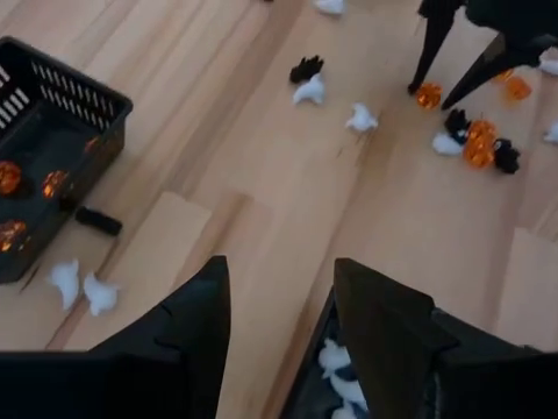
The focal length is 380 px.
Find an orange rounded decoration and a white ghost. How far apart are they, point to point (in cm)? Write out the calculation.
Orange rounded decoration: pixel (429, 92), depth: about 35.3 cm
White ghost: pixel (100, 292), depth: about 25.9 cm
Offset in the image plane: about 31.9 cm
Depth offset = 35.3 - 25.9 = 9.4 cm
Straight-line distance = sqrt(offset in the image plane^2 + depth offset^2) = sqrt(31.9^2 + 9.4^2) = 33.3 cm
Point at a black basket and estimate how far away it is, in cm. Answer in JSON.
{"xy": [23, 111], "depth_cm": 30.3}
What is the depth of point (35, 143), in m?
0.30
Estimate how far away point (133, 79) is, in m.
0.33
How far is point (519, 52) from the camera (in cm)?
28.0
